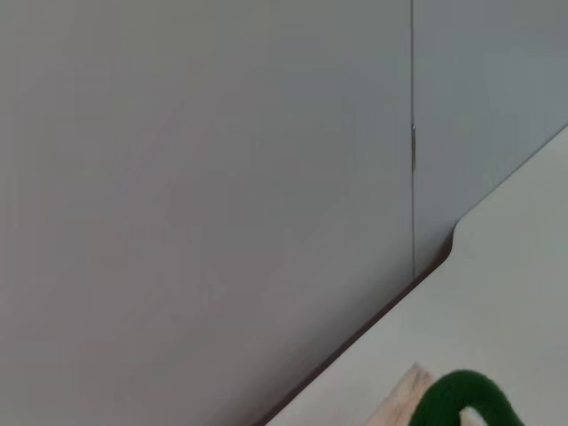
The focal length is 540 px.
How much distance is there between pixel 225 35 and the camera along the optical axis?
0.281 m

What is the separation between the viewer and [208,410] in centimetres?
42.9

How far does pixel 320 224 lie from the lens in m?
0.417

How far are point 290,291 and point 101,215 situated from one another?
19.2 cm

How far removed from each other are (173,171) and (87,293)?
81mm

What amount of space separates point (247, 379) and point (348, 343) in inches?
5.30

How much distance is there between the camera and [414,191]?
49.3cm

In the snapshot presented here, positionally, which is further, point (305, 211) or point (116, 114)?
point (305, 211)

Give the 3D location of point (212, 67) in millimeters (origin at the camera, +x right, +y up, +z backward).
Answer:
(-34, 78, -284)

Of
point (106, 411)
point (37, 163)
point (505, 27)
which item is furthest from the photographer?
point (505, 27)

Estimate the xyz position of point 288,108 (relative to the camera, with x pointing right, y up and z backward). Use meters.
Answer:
(0.007, 0.066, -0.336)

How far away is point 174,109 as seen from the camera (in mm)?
280

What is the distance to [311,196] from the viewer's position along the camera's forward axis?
1.292ft

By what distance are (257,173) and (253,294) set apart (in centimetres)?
10.2

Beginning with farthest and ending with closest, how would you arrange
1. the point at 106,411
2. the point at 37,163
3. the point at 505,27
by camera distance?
the point at 505,27, the point at 106,411, the point at 37,163

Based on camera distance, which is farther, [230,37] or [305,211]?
[305,211]

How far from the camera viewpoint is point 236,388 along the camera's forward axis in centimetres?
44.2

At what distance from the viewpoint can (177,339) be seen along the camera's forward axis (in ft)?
1.198

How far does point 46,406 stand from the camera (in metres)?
0.313

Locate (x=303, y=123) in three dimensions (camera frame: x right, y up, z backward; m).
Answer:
(0.016, 0.060, -0.351)

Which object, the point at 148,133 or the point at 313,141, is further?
the point at 313,141

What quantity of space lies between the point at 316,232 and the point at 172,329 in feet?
0.433

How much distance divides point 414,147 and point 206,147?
0.723ft
